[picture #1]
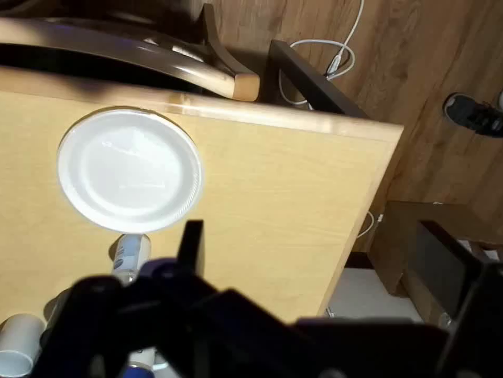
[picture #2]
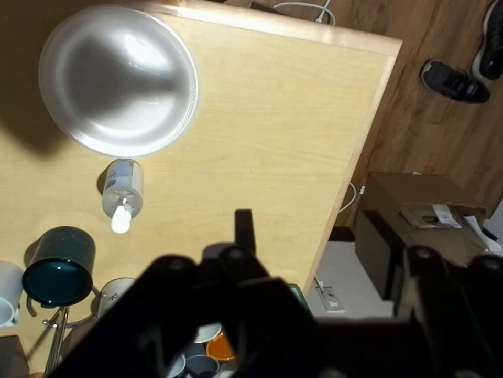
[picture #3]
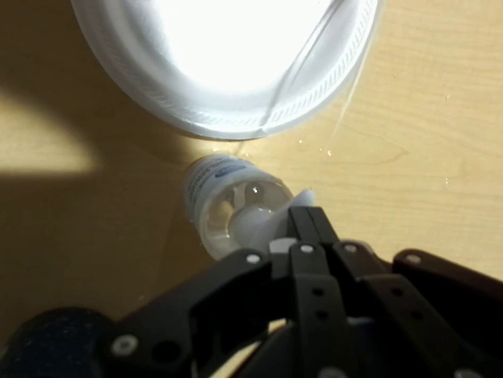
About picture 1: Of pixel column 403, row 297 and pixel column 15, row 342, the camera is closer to pixel column 15, row 342.
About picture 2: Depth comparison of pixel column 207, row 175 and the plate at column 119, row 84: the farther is pixel column 207, row 175.
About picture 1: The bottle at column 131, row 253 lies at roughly 24 in from the camera.
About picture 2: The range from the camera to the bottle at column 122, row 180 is 22 in.
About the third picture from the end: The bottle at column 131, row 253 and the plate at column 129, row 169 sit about 5 in from each other.
